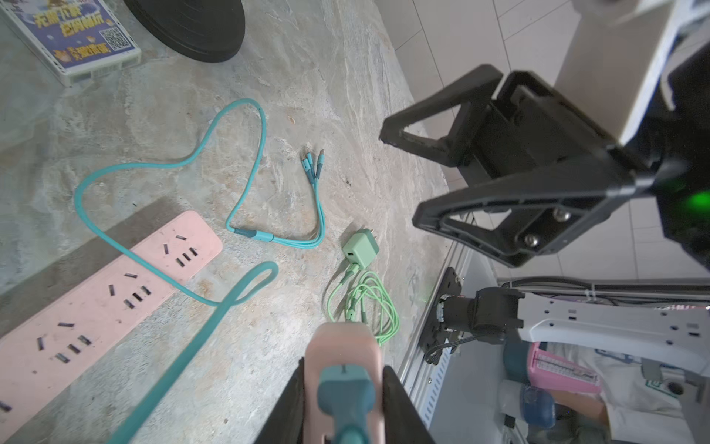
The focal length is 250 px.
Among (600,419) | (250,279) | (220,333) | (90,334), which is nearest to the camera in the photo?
(90,334)

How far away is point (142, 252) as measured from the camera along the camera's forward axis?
7.31 inches

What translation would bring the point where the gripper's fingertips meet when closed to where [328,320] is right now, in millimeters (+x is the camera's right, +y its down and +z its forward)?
(-21, 60, 239)

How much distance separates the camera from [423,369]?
18.47 inches

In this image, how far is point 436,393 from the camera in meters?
0.493

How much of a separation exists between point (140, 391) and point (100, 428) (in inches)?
1.11

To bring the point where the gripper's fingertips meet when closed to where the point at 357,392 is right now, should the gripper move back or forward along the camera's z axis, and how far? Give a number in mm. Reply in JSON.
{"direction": "back", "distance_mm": 25}

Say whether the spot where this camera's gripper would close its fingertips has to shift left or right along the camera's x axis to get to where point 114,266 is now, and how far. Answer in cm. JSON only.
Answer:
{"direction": "left", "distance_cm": 16.1}

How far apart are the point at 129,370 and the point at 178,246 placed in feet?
0.321

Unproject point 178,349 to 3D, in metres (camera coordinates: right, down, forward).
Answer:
(-0.146, 0.095, 0.218)

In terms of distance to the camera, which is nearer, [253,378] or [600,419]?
[253,378]

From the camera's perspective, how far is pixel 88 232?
0.186m

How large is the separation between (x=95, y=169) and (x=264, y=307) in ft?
0.598

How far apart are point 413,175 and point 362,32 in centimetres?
26.2

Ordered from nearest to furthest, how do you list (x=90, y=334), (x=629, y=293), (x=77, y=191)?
(x=90, y=334)
(x=77, y=191)
(x=629, y=293)

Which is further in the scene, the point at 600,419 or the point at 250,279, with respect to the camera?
the point at 600,419

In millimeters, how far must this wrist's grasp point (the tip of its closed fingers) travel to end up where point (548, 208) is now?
128

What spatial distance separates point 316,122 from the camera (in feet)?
1.148

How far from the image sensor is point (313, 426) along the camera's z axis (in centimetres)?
6.9

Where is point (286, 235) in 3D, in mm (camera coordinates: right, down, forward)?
(-71, 3, 301)

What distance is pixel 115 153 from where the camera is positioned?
0.658 feet

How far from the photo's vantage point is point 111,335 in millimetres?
170

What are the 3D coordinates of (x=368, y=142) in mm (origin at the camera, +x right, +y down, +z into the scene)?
(42, -146, 427)

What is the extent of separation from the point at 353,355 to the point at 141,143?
0.246m

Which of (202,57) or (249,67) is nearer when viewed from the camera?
(202,57)

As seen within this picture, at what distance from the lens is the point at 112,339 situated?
170 mm

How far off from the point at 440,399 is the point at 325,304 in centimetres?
35.8
